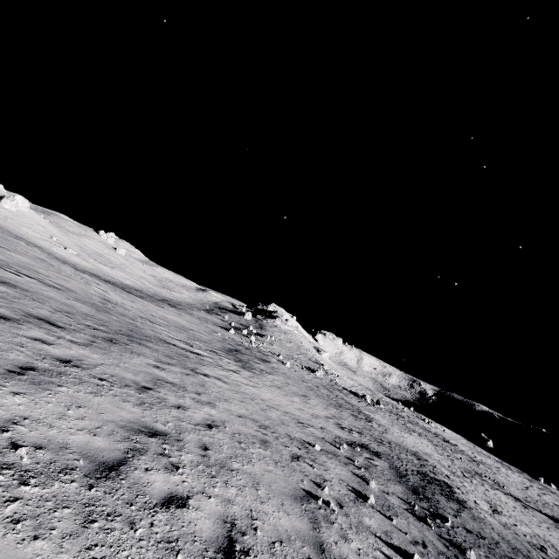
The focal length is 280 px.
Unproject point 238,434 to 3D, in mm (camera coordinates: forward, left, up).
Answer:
(8664, 1286, -4806)

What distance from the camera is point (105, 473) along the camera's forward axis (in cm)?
415

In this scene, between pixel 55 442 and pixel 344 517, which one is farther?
pixel 344 517

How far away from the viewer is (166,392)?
8859 mm

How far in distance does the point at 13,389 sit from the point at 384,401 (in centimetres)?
8194

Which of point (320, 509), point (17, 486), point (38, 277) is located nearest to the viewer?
point (17, 486)

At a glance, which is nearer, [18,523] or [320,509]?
[18,523]

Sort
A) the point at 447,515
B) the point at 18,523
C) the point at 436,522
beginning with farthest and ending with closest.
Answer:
1. the point at 447,515
2. the point at 436,522
3. the point at 18,523

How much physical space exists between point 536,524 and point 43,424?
1211 inches

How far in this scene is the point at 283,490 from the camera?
264 inches

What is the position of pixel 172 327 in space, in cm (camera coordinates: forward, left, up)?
(2469, 945, -420)

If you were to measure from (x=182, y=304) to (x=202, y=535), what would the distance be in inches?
3088

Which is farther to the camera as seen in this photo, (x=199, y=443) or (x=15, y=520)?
(x=199, y=443)

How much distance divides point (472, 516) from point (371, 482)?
749 centimetres

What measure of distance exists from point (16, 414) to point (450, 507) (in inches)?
677

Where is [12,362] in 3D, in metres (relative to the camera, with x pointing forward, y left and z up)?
(5.63, 5.37, -1.68)

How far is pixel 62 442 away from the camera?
4.27 meters

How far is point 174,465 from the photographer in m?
5.35

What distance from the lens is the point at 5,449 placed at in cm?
358

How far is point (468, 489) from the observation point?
20.1m

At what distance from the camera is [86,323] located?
11375 mm

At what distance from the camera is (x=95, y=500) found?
3596 millimetres

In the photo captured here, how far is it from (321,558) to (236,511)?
1.74m
